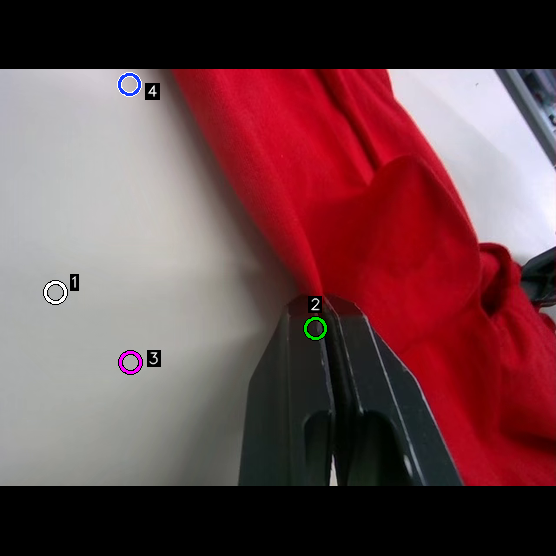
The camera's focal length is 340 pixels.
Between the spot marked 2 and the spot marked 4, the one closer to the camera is the spot marked 2.
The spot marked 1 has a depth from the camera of three inches.
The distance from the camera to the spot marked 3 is three inches.
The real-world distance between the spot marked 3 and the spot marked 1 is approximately one inch.
